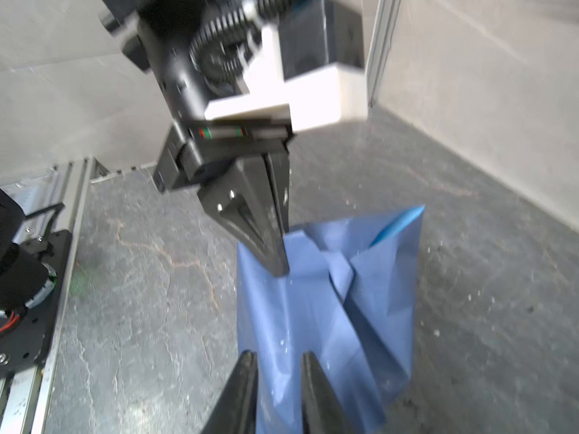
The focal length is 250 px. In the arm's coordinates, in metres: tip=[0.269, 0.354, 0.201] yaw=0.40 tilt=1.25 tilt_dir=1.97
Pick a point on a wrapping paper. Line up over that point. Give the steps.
Wrapping paper: at (336, 309)
Where the gripper would land: (282, 388)
Gap right in the picture ≈ 0.029 m
Gap up in the picture ≈ 0.030 m
Picture right, in the arm's axes = (cos(yaw), sin(yaw)) = (cos(0.40), sin(0.40)) = (0.921, 0.389)
Picture up, in the arm's axes = (-sin(yaw), cos(yaw)) = (-0.389, 0.921)
Move = gap right × picture right + gap up × picture up = 0.029 × (0.921, 0.389) + 0.030 × (-0.389, 0.921) = (0.015, 0.039) m
Target = tip + move = (0.269, 0.354) + (0.015, 0.039) = (0.284, 0.393) m
Length of the move = √(0.015² + 0.039²) = 0.042 m
Already lined up (within 0.02 m)? 0.042 ≥ 0.02, so no
